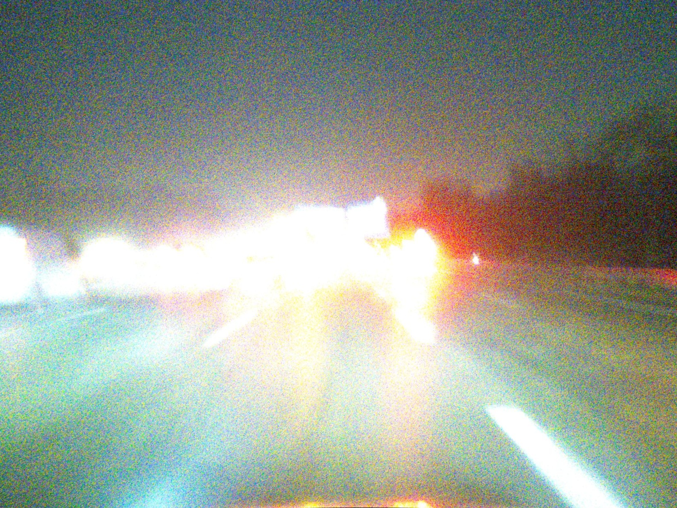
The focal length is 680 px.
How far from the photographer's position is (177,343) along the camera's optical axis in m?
11.2

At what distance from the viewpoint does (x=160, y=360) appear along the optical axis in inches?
371

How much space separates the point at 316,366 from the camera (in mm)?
9173

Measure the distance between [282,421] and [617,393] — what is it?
3793mm

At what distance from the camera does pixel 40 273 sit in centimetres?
1693

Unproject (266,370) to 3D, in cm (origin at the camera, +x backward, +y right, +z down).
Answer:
(-883, -93, 142)

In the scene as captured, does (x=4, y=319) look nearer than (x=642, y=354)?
No

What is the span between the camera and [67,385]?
7.77 meters

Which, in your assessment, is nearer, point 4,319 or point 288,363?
point 288,363

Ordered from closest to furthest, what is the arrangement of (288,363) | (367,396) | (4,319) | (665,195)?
(367,396), (288,363), (4,319), (665,195)

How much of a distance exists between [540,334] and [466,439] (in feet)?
26.5

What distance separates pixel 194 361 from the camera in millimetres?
9485

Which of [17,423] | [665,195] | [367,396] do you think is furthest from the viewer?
[665,195]

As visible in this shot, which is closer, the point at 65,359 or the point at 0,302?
the point at 65,359

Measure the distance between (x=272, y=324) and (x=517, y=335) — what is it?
489cm

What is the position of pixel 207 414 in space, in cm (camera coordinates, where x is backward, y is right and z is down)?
(-645, -123, 144)

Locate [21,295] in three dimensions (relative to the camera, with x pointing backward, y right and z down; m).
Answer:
(-16.02, -7.30, 0.91)

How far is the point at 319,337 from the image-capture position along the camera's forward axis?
12.0m

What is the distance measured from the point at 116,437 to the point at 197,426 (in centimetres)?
69

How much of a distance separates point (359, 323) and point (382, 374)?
589 centimetres

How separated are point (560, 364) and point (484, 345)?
201cm

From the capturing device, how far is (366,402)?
709 cm

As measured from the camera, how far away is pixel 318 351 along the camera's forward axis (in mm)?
10321
